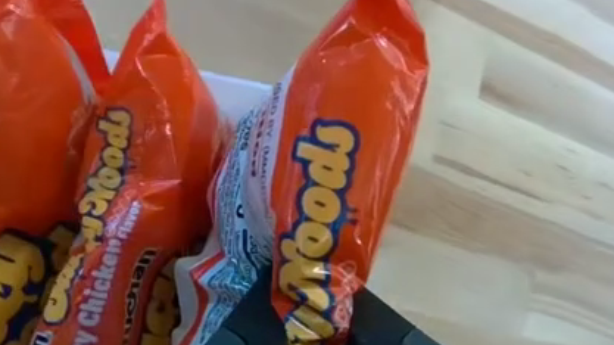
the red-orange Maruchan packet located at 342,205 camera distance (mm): 81
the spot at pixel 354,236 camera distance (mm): 80
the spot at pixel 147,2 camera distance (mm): 223
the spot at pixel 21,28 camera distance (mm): 119
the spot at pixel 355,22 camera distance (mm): 91
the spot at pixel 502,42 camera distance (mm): 313
